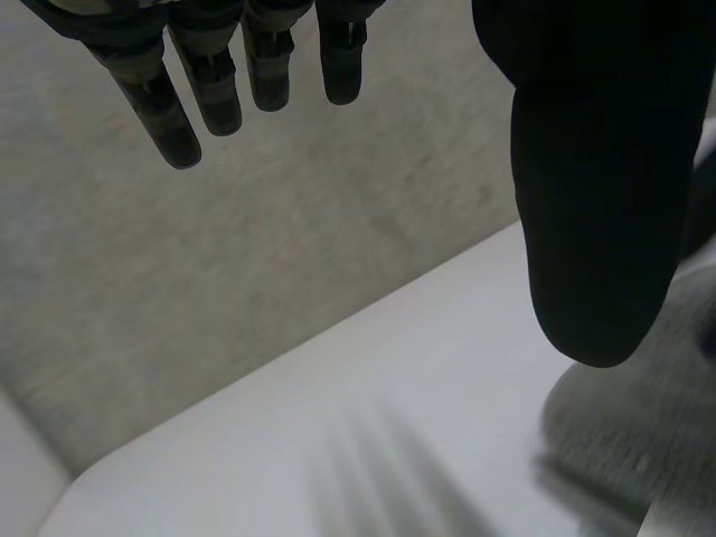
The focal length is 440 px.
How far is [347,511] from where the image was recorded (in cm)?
33.2

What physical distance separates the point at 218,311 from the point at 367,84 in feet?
1.364

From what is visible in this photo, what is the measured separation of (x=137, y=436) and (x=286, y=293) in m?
0.312

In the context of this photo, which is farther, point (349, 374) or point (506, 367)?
point (349, 374)

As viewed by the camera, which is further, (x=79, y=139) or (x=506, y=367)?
(x=79, y=139)

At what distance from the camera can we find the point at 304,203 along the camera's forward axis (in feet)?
2.217

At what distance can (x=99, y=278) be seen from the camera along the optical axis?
24.45 inches

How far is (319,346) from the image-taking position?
25.88 inches

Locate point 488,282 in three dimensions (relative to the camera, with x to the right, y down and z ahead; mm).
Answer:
(173, 14, 587)

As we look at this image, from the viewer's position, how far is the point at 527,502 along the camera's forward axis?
26.8 centimetres

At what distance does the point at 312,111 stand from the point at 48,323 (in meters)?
0.487

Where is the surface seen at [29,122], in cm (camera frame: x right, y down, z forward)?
(-43.6, -19.8, 57.6)

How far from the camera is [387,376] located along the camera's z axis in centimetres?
48.5

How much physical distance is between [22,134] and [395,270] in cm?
55.6

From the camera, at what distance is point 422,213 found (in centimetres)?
72.2

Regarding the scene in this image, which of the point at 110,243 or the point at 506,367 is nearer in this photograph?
the point at 506,367

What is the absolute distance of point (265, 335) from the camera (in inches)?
27.07
